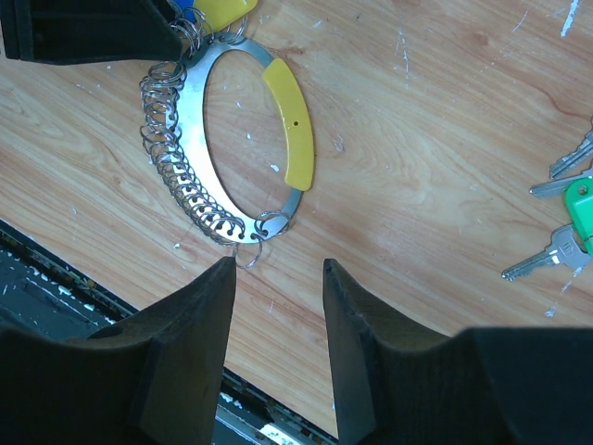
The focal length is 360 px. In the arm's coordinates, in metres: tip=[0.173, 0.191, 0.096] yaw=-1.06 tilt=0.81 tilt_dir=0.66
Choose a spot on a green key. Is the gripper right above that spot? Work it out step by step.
Green key: pixel (579, 194)
Where the gripper would land: (303, 241)
Error right in the picture ≈ 0.158 m
Error up in the picture ≈ 0.032 m
Picture right, in the arm's axes = (cos(yaw), sin(yaw)) = (cos(-1.06), sin(-1.06)) = (0.489, -0.872)
Picture up, in the arm's axes = (-sin(yaw), cos(yaw)) = (0.872, 0.489)
Move = error right × picture right + error up × picture up = 0.158 × (0.489, -0.872) + 0.032 × (0.872, 0.489) = (0.105, -0.122) m
Goal = tip + move = (0.173, 0.191) + (0.105, -0.122) = (0.278, 0.069) m
Distance to move = √(0.105² + (-0.122)²) = 0.161 m
Lined up (within 0.02 m)? 0.161 ≥ 0.02, so no
